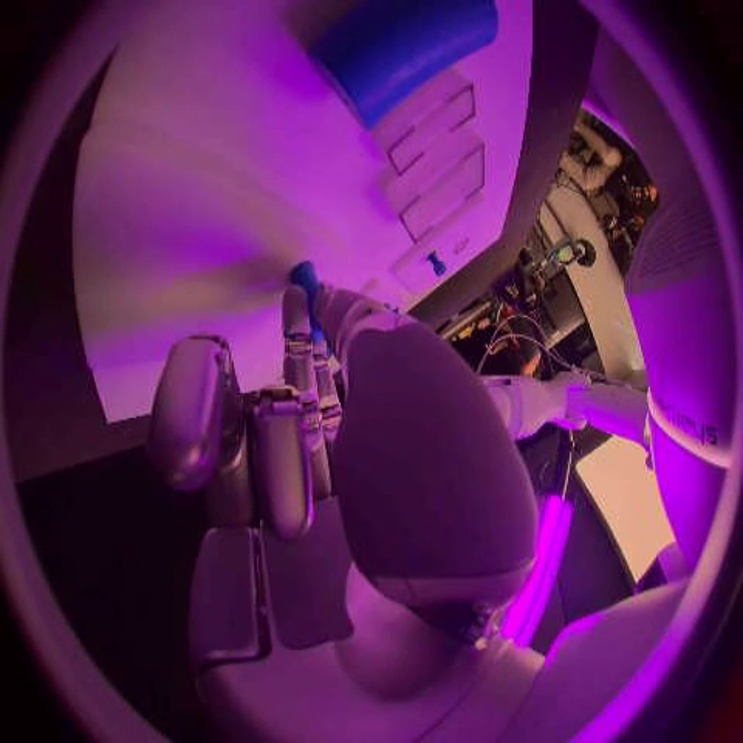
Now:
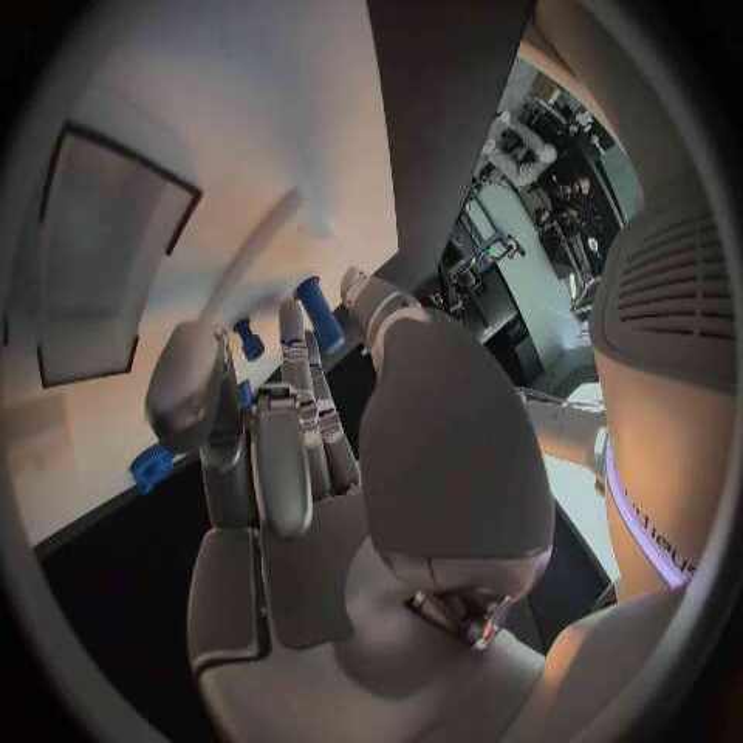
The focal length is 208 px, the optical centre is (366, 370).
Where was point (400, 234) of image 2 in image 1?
[501, 221]
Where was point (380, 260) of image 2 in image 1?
[488, 241]
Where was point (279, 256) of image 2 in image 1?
[460, 218]
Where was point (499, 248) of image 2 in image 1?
[568, 252]
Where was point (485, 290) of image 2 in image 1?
[554, 294]
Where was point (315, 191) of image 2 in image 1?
[483, 189]
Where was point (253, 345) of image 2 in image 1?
[439, 264]
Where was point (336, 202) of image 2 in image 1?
[487, 197]
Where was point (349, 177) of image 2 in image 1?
[495, 186]
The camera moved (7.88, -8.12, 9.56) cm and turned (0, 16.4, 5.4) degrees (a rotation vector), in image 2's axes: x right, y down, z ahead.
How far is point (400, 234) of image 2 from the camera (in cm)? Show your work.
Same point in image 1: (501, 221)
Lens distortion: too large to triangulate
Depth by eye ≈ 19.5 cm
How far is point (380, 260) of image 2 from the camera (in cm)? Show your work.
Same point in image 1: (488, 241)
Lens distortion: too large to triangulate
Depth by eye ≈ 21.9 cm
